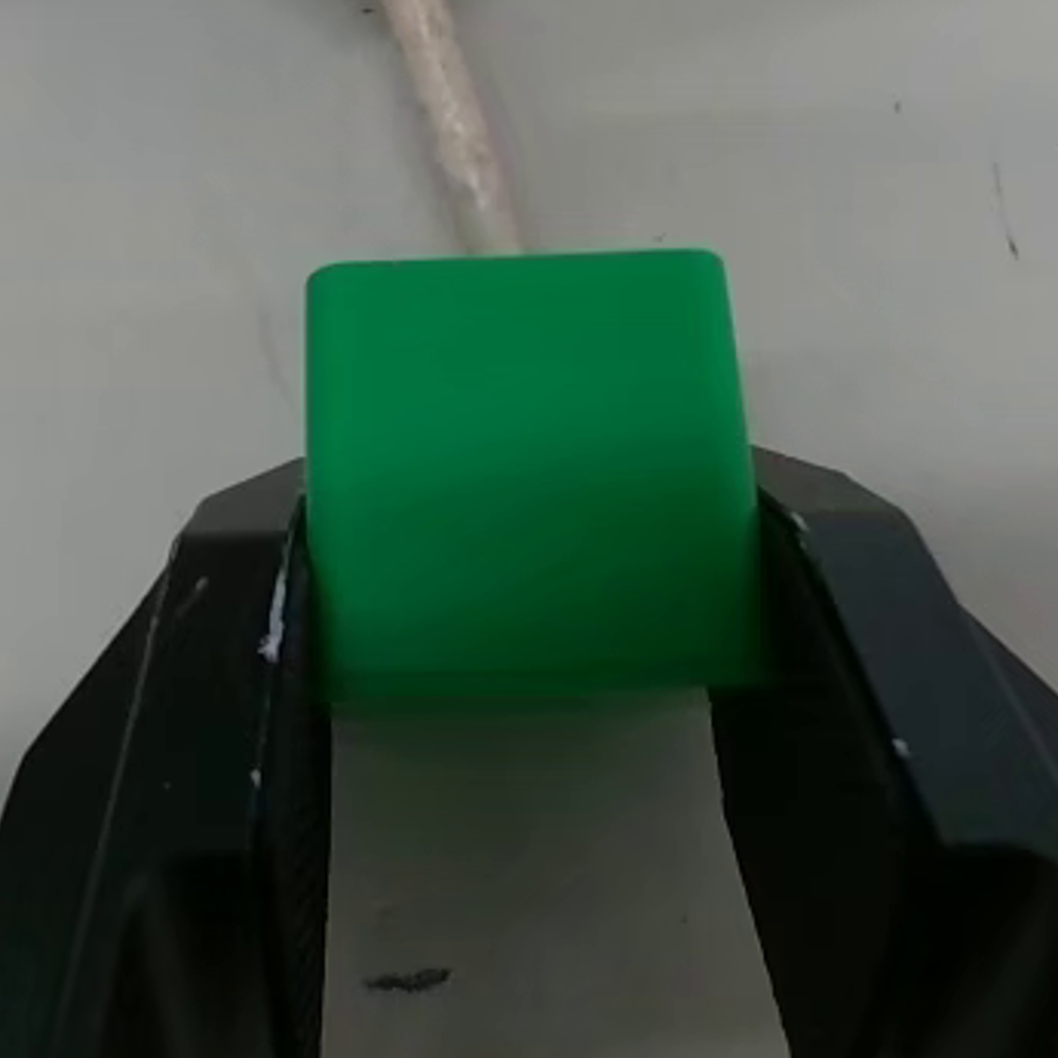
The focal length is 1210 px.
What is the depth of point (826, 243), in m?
0.107
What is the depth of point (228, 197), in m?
0.110
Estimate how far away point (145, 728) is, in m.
0.063
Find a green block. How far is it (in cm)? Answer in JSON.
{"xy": [532, 470], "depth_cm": 7.4}
